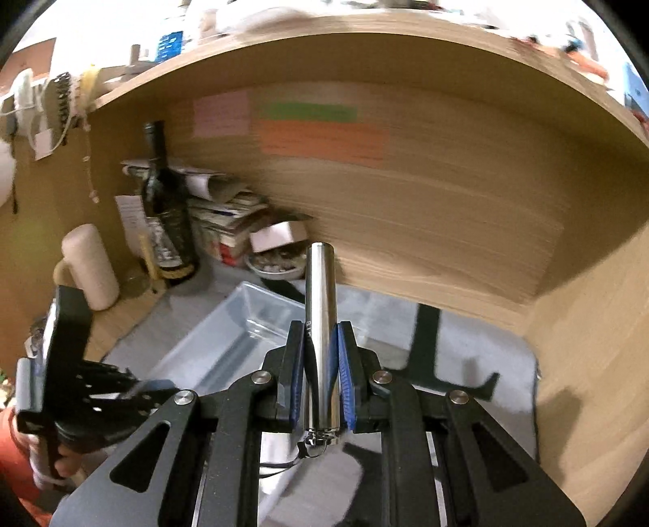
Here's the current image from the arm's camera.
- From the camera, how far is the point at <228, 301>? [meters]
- 0.281 m
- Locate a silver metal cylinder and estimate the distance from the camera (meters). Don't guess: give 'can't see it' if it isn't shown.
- <321, 324>, 0.114 m
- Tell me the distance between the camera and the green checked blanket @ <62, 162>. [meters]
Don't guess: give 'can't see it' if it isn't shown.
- can't see it
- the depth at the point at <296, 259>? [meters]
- 0.406 m
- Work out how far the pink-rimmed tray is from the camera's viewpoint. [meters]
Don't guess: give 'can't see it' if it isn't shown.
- can't see it
